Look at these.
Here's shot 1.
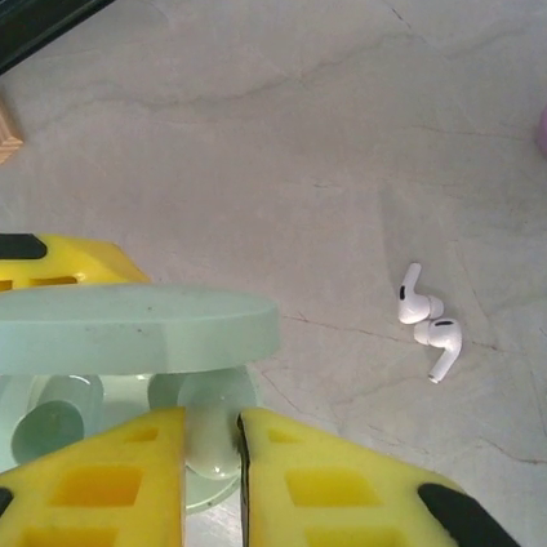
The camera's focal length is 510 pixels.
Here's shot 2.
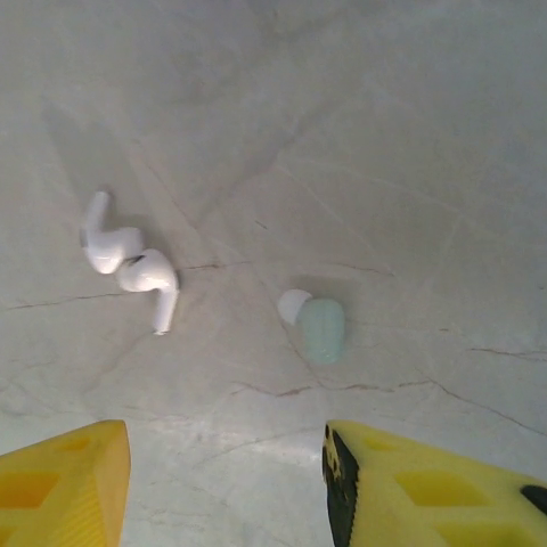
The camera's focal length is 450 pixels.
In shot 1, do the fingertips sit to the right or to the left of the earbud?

left

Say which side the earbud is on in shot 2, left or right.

left

